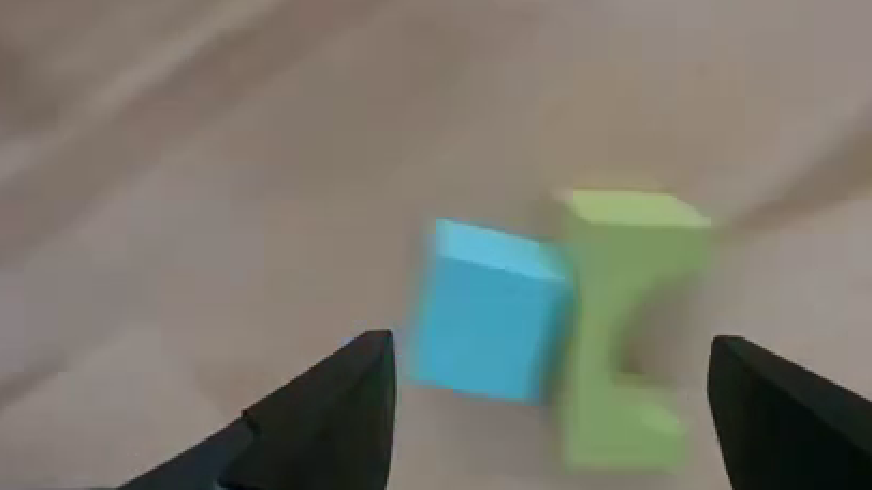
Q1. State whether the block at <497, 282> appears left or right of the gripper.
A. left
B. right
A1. A

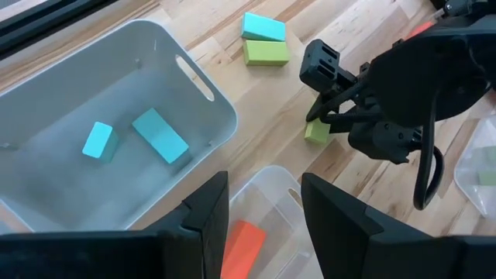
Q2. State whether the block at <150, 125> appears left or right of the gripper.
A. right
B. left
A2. B

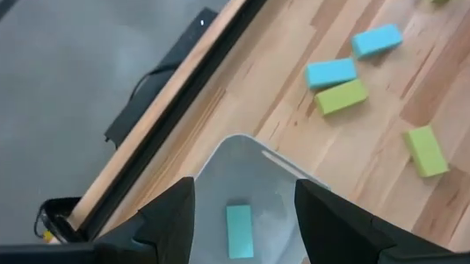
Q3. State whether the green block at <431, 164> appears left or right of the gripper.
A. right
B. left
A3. A

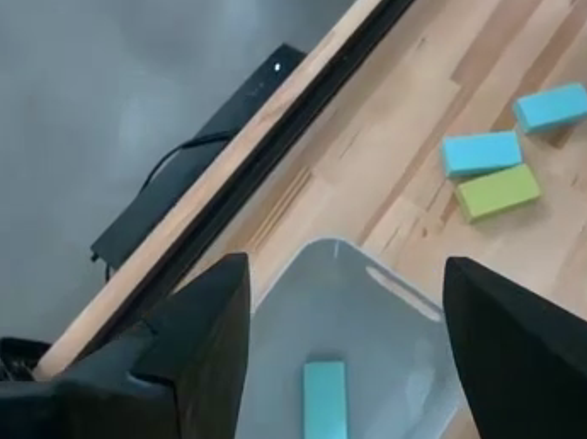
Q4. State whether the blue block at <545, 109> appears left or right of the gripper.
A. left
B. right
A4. B

